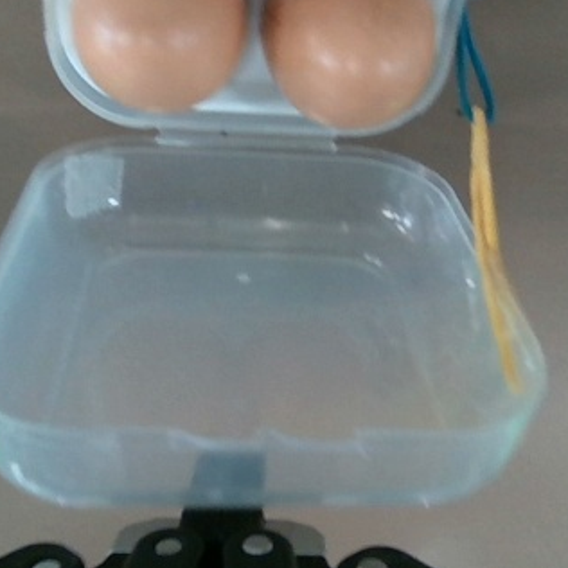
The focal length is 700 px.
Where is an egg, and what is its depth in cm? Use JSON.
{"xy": [162, 17], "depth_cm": 15.2}
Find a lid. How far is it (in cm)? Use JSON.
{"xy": [245, 333], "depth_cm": 20.7}
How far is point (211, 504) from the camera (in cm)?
13.2
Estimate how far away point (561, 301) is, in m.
0.28
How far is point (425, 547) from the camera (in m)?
0.39
